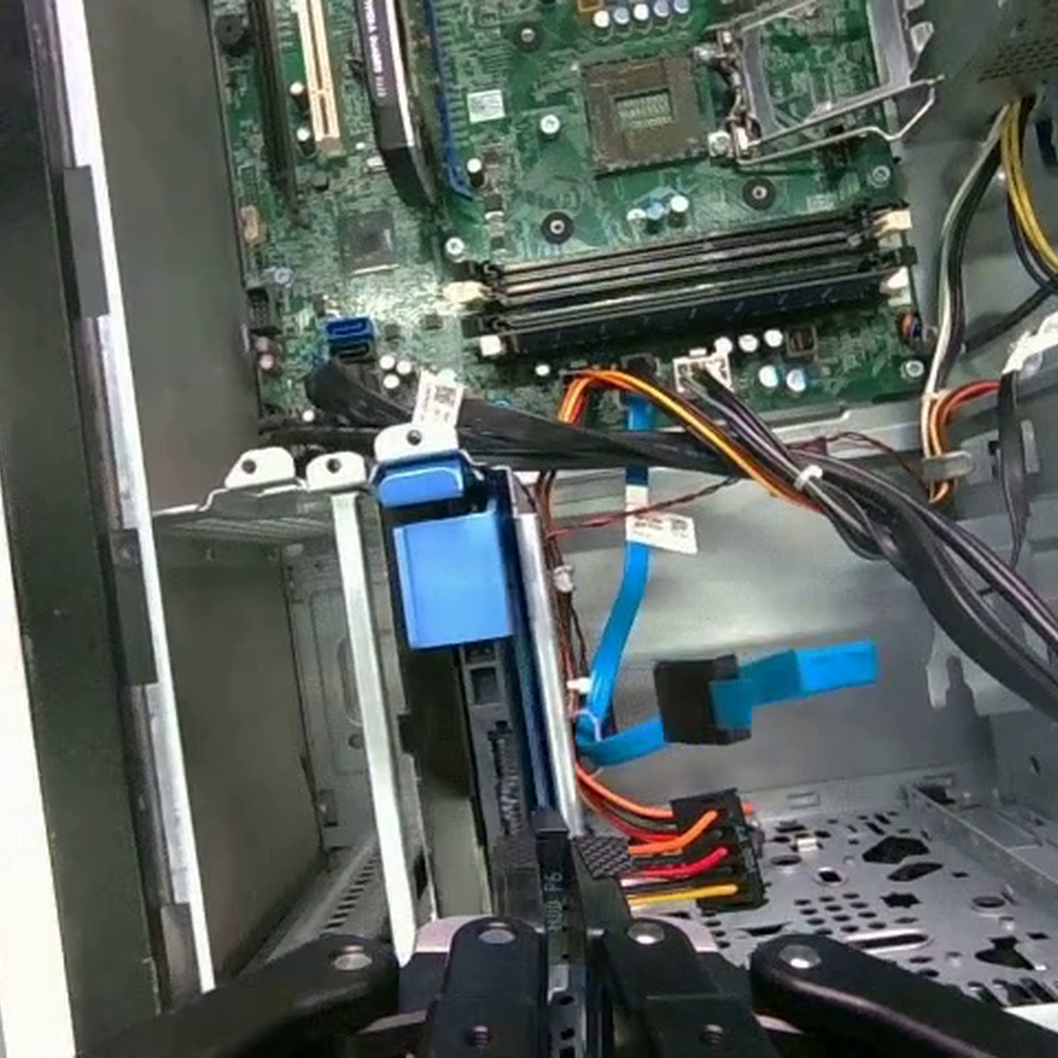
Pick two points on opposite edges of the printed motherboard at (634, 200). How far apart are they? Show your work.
Physical size ≈ 24.6 cm
Edge pixels: (238, 212), (899, 192)
Apparent size = √((899 - 238)² + (212 - 192)²) = 661 px
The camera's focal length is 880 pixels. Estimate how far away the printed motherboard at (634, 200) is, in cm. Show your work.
Depth = focal length · physical size / apparent size = 880 · 24.6 / 661 = 32.8 cm
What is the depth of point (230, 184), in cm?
33.3
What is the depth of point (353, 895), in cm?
26.1
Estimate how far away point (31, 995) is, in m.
0.354
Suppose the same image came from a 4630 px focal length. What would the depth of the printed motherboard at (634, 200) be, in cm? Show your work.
Depth = focal length · physical size / apparent size = 4630 · 24.6 / 661 = 172.3 cm
